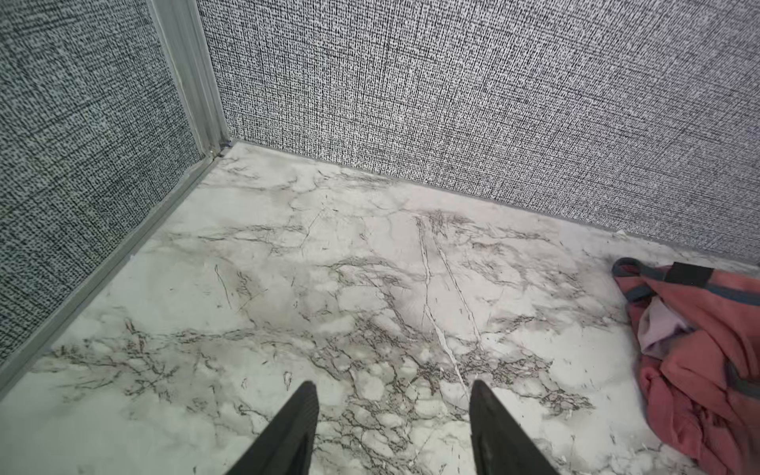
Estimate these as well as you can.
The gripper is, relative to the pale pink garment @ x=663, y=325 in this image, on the left.
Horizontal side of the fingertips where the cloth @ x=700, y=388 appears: right
